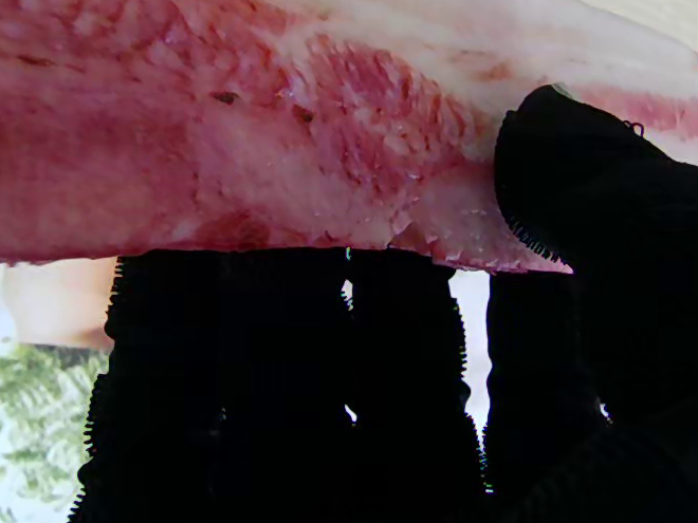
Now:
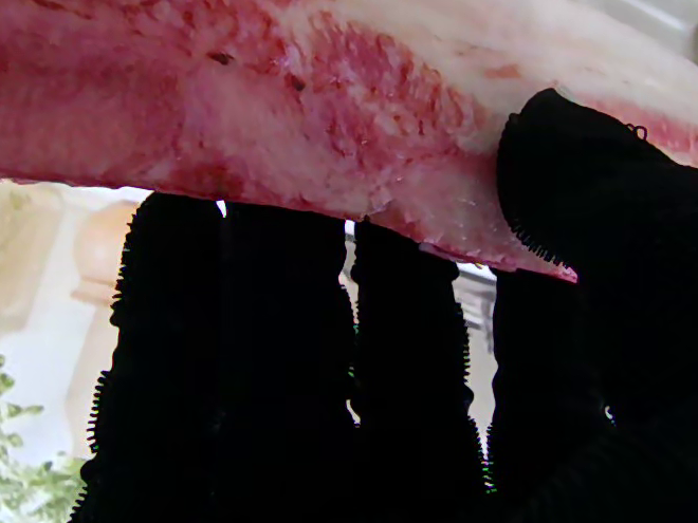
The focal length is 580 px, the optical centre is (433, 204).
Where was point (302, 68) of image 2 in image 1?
moved
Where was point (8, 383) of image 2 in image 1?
out of view
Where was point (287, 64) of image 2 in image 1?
moved
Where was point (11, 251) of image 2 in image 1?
out of view
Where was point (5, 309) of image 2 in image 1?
out of view
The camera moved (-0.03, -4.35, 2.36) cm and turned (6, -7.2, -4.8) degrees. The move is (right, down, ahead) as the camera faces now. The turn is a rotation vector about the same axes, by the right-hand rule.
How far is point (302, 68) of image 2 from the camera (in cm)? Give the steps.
Same point in image 1: it moved, so can't triangulate
Depth by eye ≈ 8.8 cm
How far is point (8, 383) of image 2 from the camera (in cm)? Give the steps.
Same point in image 1: out of view, so can't triangulate
Depth by eye ≈ 30.3 cm
